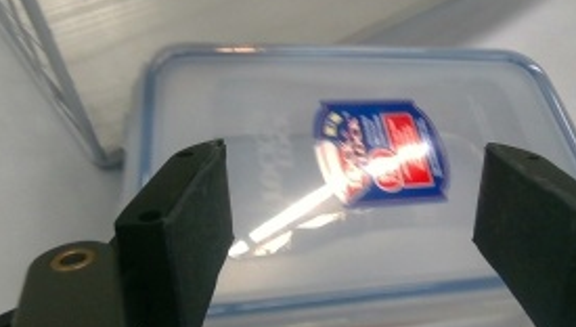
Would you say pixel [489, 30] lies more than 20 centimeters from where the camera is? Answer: yep
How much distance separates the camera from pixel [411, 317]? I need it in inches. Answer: 8.4 inches or so.
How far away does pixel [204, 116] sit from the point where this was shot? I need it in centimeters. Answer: Looks like 24.5 centimeters.
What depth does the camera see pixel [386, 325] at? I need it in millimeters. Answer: Depth: 210 millimeters.
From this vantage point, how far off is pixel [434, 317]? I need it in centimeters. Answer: 21.5 centimeters from the camera.
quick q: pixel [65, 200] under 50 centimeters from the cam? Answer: yep
